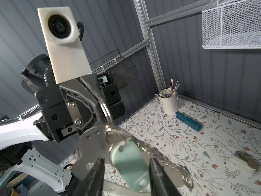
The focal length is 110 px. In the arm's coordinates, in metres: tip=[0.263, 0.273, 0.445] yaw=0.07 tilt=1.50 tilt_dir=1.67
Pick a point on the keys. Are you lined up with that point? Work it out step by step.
Keys: pixel (128, 165)
Where the gripper would land if it went straight down: (125, 163)
Error right in the image ≈ 0.006 m
Error up in the image ≈ -0.006 m
Image right, in the arm's axes = (cos(yaw), sin(yaw)) = (cos(0.07), sin(0.07)) = (0.998, 0.070)
Image up, in the arm's axes = (-sin(yaw), cos(yaw)) = (-0.070, 0.998)
Move = error right × image right + error up × image up = 0.006 × (0.998, 0.070) + (-0.006) × (-0.070, 0.998) = (0.006, -0.006) m
Goal = tip + move = (0.263, 0.273) + (0.006, -0.006) = (0.269, 0.267) m
Length of the move = √(0.006² + (-0.006)²) = 0.008 m
Lined up (within 0.02 m)? 0.008 < 0.02, so yes
